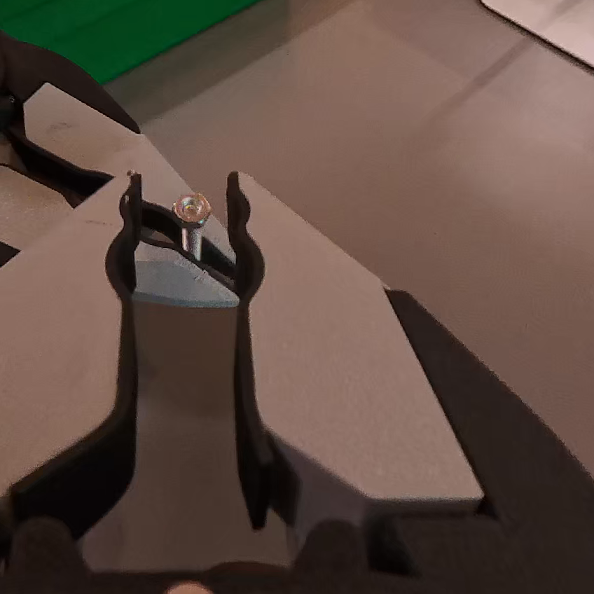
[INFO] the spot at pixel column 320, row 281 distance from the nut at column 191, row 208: 74 mm
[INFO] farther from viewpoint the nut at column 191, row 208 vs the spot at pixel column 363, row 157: the spot at pixel column 363, row 157
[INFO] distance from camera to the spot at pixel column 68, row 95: 184 mm
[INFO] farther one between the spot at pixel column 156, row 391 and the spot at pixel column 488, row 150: the spot at pixel column 488, row 150
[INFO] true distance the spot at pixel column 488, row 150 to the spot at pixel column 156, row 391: 244 mm
